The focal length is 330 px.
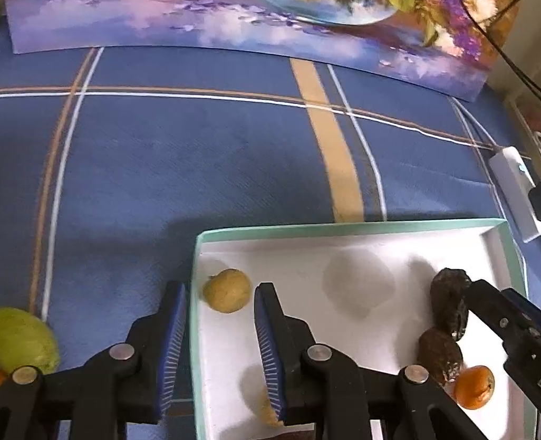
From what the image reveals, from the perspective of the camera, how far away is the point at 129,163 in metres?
0.20

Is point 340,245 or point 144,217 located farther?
point 340,245

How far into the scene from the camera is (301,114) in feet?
0.87

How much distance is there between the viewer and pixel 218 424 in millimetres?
156

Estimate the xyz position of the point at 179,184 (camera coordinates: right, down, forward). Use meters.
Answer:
(-0.060, -0.023, 0.208)

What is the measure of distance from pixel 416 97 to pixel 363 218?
21.0cm

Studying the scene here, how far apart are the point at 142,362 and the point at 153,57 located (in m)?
0.27

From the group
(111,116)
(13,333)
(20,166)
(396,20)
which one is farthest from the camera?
(396,20)

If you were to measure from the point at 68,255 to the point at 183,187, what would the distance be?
88mm

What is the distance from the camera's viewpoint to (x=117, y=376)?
0.06 metres

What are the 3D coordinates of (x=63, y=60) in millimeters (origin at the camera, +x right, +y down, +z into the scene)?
(-187, -149, 228)

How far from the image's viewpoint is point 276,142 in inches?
9.58

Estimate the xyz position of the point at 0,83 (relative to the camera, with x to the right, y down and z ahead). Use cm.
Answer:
(-24.2, -12.6, 19.9)

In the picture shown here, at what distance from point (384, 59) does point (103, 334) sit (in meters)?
0.37

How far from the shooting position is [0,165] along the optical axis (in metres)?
0.17

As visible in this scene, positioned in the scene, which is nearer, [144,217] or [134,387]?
[134,387]

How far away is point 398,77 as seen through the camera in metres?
0.34

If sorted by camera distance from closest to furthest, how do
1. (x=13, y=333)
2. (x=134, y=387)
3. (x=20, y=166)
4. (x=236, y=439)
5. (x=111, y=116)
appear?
1. (x=134, y=387)
2. (x=13, y=333)
3. (x=236, y=439)
4. (x=20, y=166)
5. (x=111, y=116)

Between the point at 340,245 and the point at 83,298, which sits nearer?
the point at 83,298

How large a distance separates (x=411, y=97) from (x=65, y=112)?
36.0 centimetres

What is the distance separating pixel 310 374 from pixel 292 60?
0.30 meters

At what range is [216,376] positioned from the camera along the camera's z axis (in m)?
0.17

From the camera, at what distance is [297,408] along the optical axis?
64 millimetres
